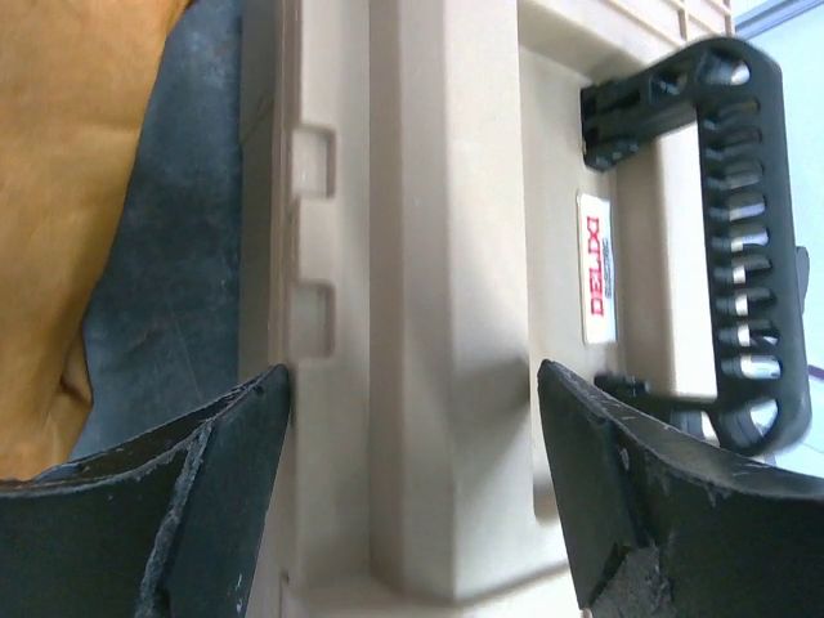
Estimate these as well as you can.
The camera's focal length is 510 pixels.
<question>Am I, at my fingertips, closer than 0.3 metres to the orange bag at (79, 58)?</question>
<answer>Yes.</answer>
